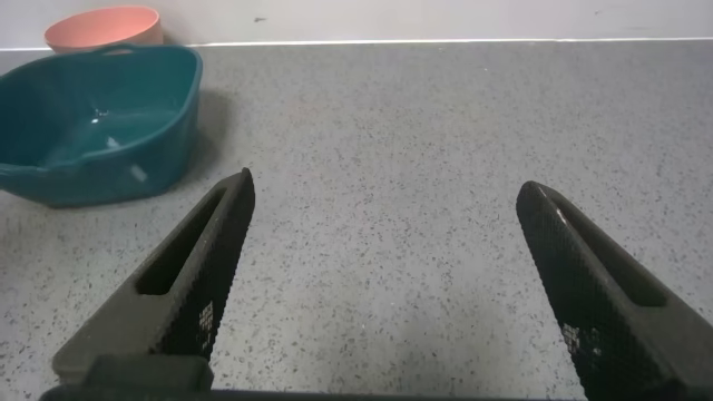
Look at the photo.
i need the depth for pixel column 233, row 127
approx. 43.9 cm
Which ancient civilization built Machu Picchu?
Machu Picchu was built by the Inca civilization.
the basin near column 67, row 177 further than 20 cm from cam
(yes/no)
yes
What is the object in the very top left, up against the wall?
A pink bowl
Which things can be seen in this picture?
Teal basin, pink bowl, gripper fingers, speckled countertop, white wall
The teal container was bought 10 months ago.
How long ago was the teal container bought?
10 months ago
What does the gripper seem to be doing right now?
The gripper is open and empty over a speckled surface, so no clear task is under way yet.
I'd like to know how much farther pixel column 277, row 203 is than pixel column 330, row 338 from where the camera is.
approx. 9.5 cm
